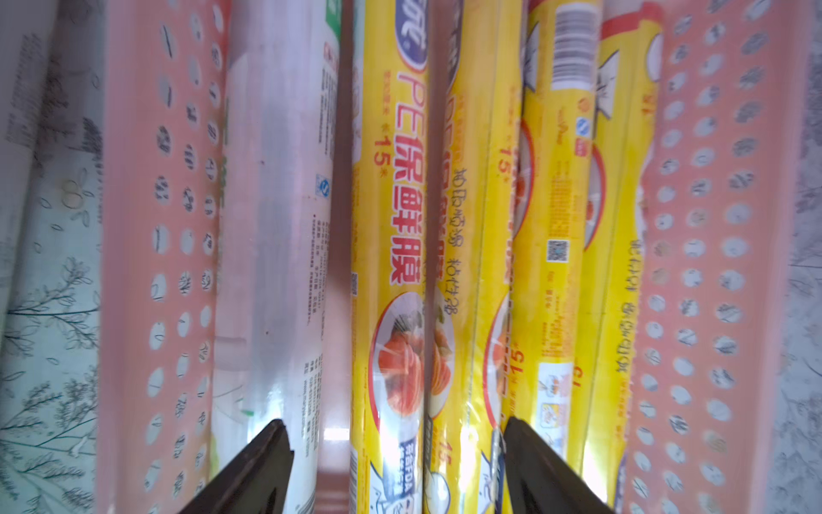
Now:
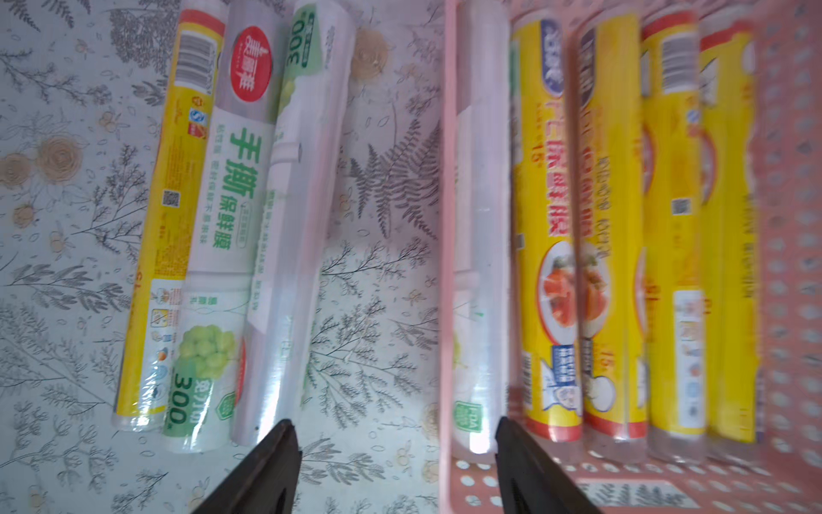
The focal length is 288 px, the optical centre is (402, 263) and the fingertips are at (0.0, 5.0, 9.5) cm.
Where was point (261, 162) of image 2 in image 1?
out of view
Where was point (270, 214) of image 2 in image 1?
out of view
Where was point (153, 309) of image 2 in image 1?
out of view
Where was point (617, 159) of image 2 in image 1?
[479, 175]
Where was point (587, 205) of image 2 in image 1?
[441, 236]
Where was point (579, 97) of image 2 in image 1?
[445, 77]
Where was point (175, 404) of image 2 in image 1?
out of view
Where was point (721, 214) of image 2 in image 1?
[603, 263]
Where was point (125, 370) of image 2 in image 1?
out of view
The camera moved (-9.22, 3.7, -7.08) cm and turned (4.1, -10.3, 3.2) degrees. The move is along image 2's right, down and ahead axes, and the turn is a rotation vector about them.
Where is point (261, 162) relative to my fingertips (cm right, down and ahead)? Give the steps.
In image 1: out of view, so can't triangulate
Depth ≈ 20.9 cm
Right of the camera ≈ -10.3 cm
Down from the camera ≈ -7.0 cm
From the fingertips = (right, down, depth) - fingertips = (-10.3, -7.0, 20.9) - (0.0, 5.0, 9.5) = (-10.3, -12.0, 11.4) cm
If I closed now, would that point be between the fingertips? no
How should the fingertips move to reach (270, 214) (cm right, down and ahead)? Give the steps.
In image 1: out of view, so can't triangulate
Depth ≈ 20.4 cm
Right of the camera ≈ -9.4 cm
Down from the camera ≈ -3.3 cm
From the fingertips = (right, down, depth) - fingertips = (-9.4, -3.3, 20.4) - (0.0, 5.0, 9.5) = (-9.4, -8.3, 10.9) cm
If I closed now, would that point be between the fingertips? no
